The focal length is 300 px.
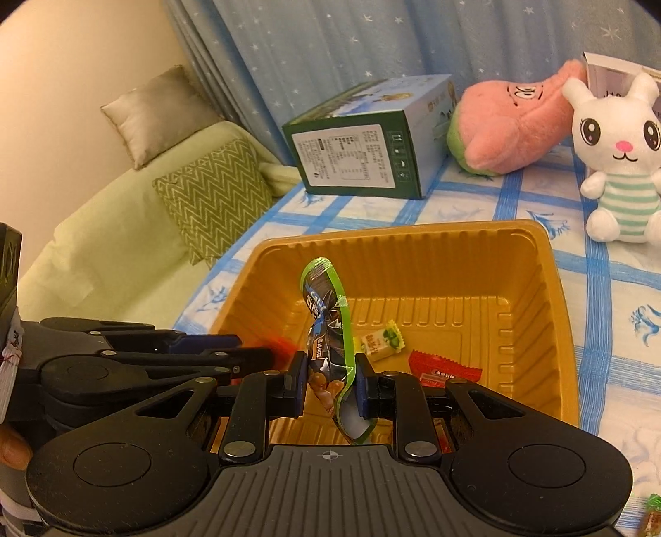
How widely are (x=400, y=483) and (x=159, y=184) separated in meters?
1.220

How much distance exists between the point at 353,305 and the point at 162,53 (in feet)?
5.218

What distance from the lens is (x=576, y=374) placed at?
0.126 meters

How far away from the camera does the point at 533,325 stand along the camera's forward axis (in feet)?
0.590

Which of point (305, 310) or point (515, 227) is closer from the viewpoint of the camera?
point (515, 227)

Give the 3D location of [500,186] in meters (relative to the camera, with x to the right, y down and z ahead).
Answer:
(0.232, -0.135, 0.360)

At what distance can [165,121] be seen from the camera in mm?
1013

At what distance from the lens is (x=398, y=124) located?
0.325 metres

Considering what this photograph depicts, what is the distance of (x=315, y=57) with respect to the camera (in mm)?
753

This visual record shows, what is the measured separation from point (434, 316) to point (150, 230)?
113.3cm

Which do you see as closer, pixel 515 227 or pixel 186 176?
pixel 515 227

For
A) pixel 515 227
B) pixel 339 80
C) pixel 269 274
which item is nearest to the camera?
pixel 515 227

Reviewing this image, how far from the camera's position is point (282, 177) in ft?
3.687

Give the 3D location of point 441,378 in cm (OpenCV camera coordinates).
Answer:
(7.2, 6.0, 18.5)

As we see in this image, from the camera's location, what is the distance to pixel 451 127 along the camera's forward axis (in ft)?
1.220

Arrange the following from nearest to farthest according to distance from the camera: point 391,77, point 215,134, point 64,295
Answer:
point 391,77, point 64,295, point 215,134

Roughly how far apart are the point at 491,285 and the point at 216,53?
132.9cm

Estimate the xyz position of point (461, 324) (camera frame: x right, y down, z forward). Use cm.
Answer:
(11.1, 3.3, 24.5)

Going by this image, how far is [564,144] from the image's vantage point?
15.04 inches

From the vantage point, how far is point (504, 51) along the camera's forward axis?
0.400 metres

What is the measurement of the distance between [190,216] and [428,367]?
1043mm

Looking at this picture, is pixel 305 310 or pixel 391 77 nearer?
pixel 305 310

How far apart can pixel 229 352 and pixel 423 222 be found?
0.915 feet
